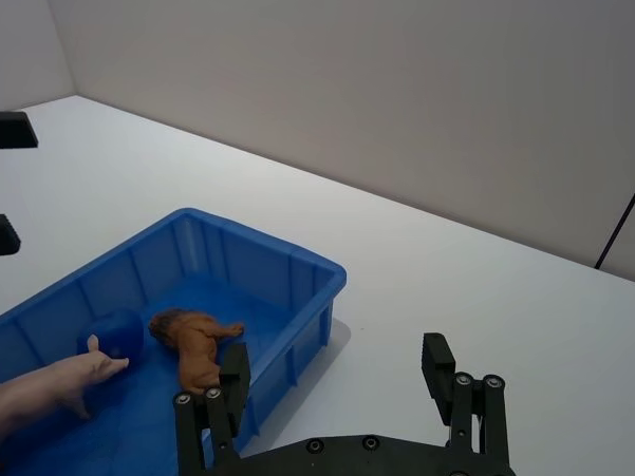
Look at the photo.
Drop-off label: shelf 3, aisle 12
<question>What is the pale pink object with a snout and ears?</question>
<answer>It is a toy pig.</answer>
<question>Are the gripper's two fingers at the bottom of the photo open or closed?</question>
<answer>Open</answer>
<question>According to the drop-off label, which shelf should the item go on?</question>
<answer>Shelf 3</answer>
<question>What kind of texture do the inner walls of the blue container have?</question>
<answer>They have evenly spaced vertical ridges.</answer>
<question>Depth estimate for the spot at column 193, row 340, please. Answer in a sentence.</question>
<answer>The spot at column 193, row 340 is at a depth of 31.2 centimeters.</answer>
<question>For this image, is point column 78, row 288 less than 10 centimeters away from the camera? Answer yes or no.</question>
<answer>no</answer>
